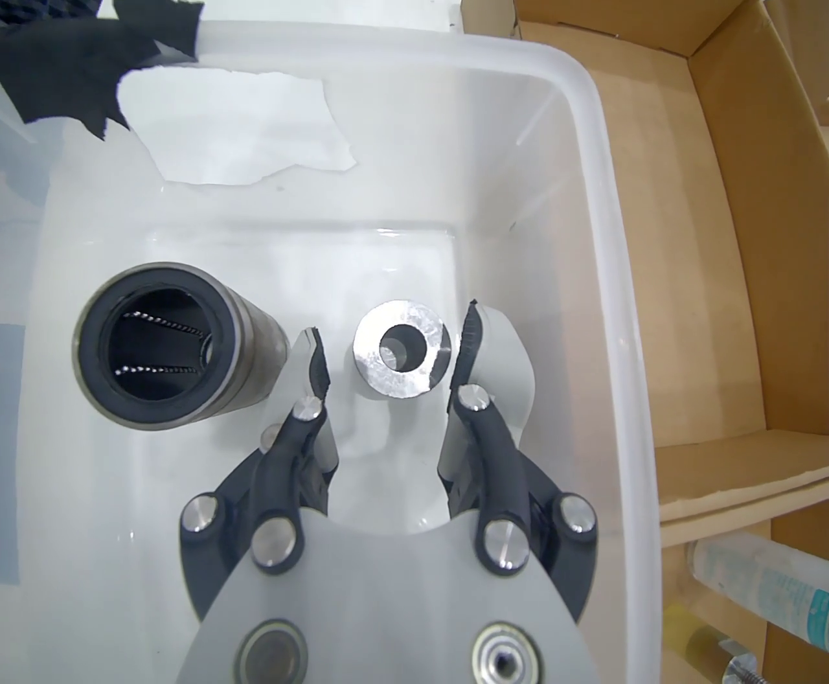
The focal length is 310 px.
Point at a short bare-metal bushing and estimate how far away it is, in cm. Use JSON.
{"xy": [375, 370], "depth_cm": 11.8}
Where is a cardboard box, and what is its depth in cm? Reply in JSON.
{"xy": [686, 271], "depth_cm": 19.7}
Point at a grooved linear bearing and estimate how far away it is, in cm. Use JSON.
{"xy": [173, 343], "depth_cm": 12.0}
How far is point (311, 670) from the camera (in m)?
0.04
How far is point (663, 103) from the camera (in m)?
0.22
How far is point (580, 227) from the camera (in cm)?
9.1
